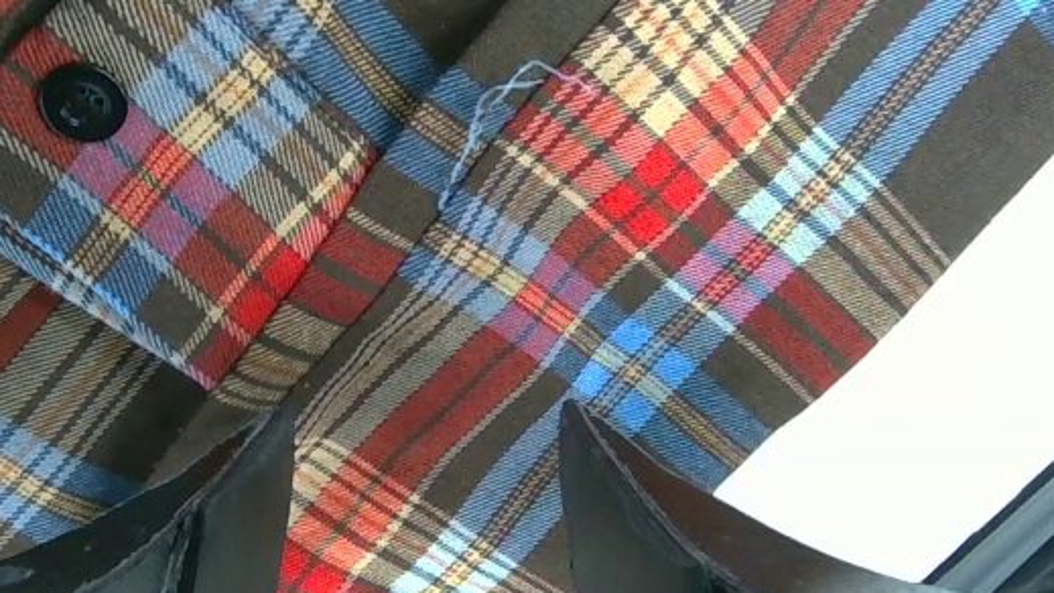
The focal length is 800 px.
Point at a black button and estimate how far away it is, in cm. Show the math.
Location: (82, 98)
Opposite edges: (52, 132), (108, 75)
Apparent size = sqrt((108 - 52)^2 + (132 - 75)^2) = 80 px
Real size ≈ 1.2 cm
Depth = focal length * real size / apparent size = 800 * 1.2 / 80 = 12.0 cm
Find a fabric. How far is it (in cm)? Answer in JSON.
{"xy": [583, 204], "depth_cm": 15.8}
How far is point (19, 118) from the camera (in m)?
0.120
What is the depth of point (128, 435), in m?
0.163
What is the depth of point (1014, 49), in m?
0.161
